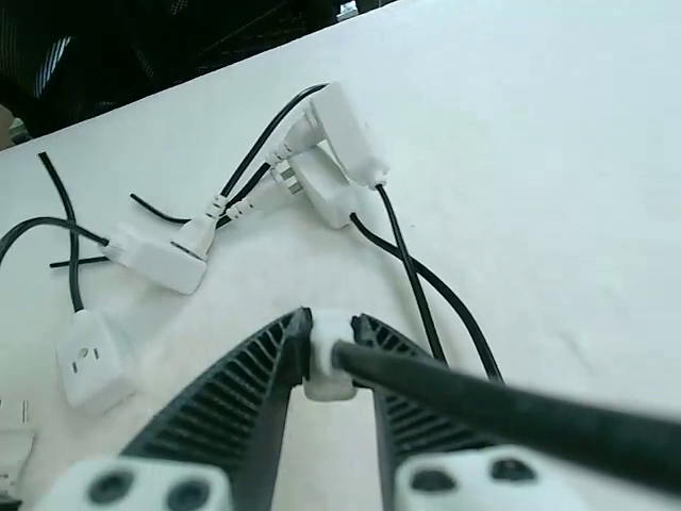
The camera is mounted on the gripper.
Pick the farther one: the spot at pixel [591, 152] or the spot at pixel [614, 365].
the spot at pixel [591, 152]
the depth at the lone socket at pixel [90, 363], in cm?
23.4 cm
Which one's nearer, the spot at pixel [94, 376] or the spot at pixel [298, 194]?
the spot at pixel [94, 376]
Estimate the camera's range to the spot at pixel [363, 214]. Use cm.
27.0 cm
